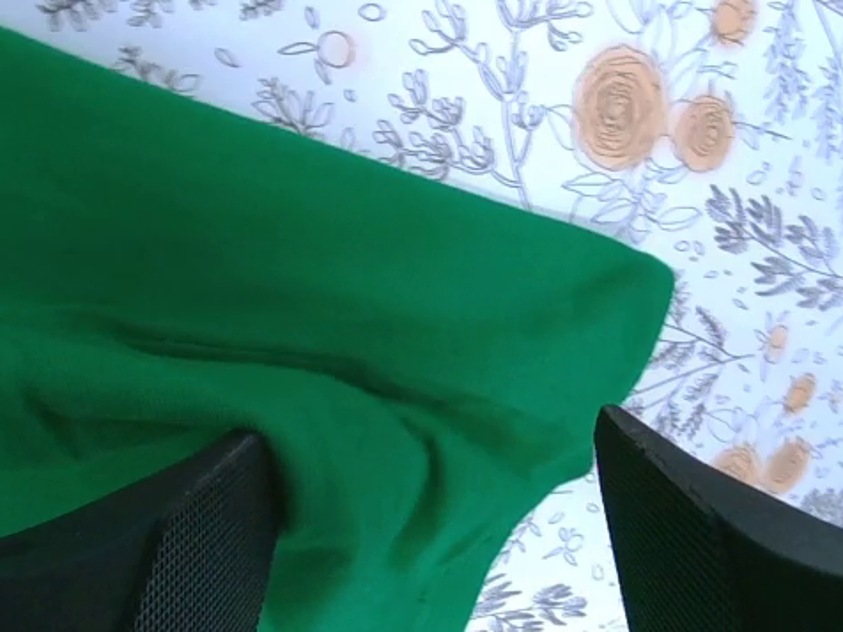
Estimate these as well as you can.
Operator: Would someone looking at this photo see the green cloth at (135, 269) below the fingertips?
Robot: no
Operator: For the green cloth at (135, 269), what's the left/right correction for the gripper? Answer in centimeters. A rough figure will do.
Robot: left by 8 centimeters
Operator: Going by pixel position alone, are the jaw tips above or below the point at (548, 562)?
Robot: above
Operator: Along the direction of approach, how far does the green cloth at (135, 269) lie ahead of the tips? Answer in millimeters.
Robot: 39 millimeters
